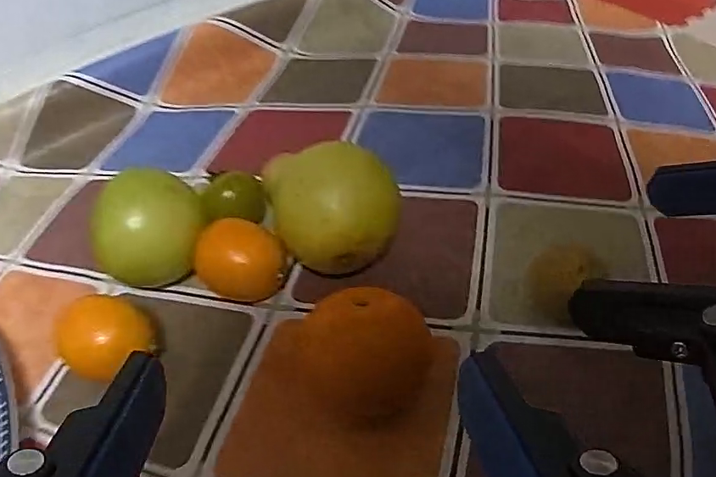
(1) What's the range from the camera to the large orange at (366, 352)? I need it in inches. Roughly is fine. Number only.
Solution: 6
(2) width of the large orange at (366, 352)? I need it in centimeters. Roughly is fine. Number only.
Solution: 4
